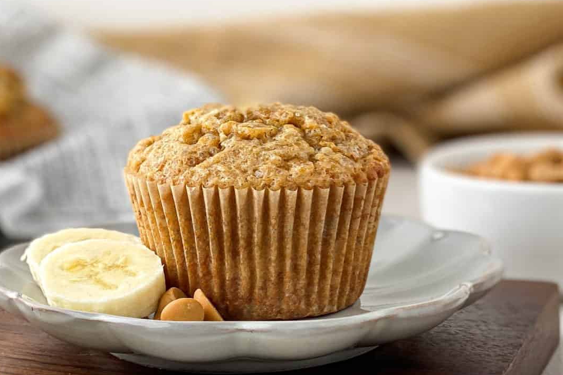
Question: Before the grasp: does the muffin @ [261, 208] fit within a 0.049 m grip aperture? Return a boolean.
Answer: False

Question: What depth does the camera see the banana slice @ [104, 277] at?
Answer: Approx. 0.428 m

